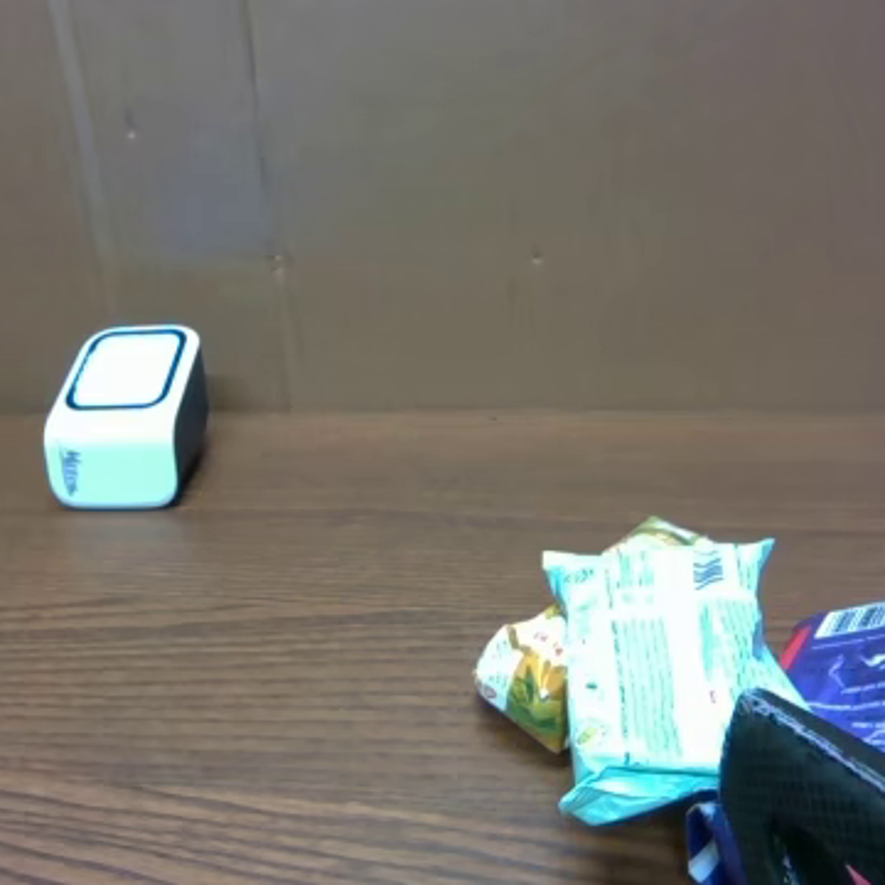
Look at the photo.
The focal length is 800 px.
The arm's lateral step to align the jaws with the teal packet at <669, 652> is 11 centimeters to the right.
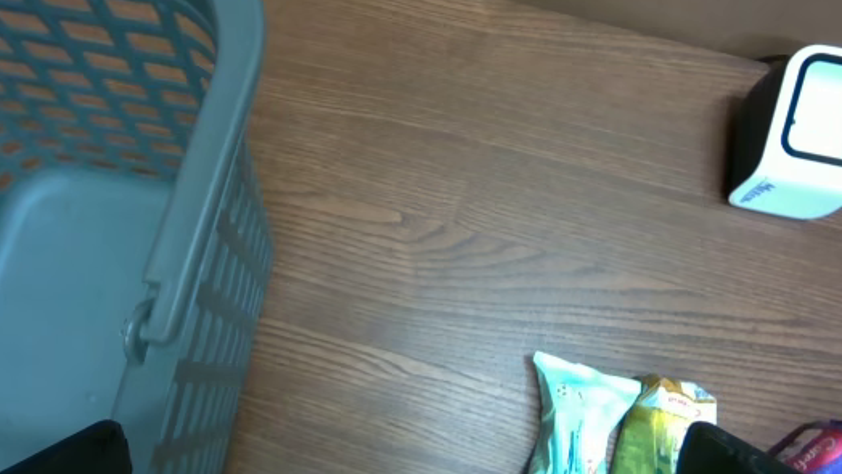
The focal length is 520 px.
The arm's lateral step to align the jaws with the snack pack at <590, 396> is 16 centimeters to the right.
